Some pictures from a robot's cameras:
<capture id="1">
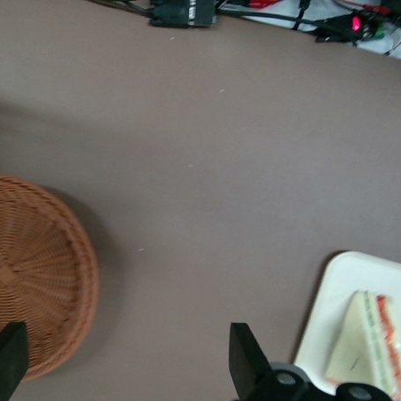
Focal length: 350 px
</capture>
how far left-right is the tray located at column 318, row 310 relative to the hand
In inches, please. 9.7in to the right
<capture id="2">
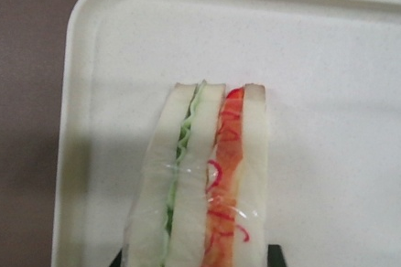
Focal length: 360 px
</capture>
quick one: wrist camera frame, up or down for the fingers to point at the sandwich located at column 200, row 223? Up
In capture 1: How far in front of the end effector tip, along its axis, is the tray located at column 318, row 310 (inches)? 12.2in
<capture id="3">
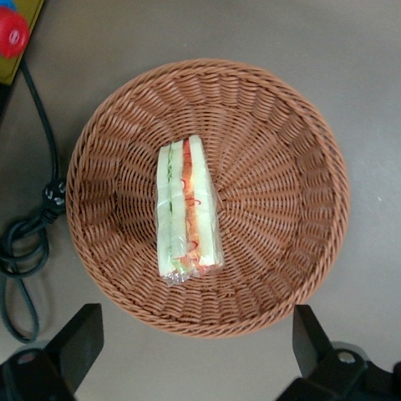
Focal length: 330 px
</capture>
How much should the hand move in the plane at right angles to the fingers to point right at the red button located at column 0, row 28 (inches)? 7.3in to the left, then 7.3in up
